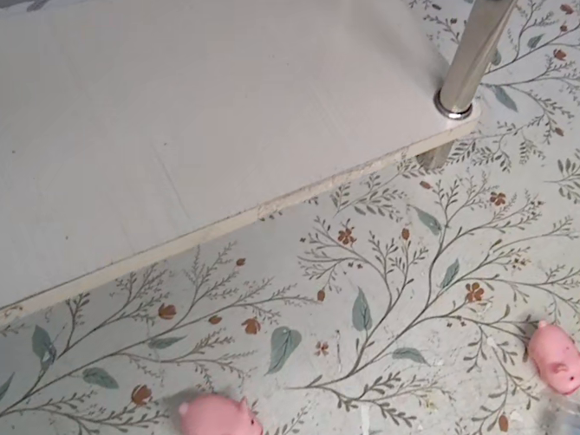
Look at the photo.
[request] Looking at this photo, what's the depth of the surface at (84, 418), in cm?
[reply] ~37.3 cm
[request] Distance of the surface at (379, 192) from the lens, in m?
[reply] ~0.469 m
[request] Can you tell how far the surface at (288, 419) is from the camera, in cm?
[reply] ~37.6 cm
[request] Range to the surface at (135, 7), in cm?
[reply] ~45.8 cm
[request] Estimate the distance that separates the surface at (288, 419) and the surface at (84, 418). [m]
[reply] ~0.119 m
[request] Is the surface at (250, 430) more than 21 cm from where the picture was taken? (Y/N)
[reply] Y
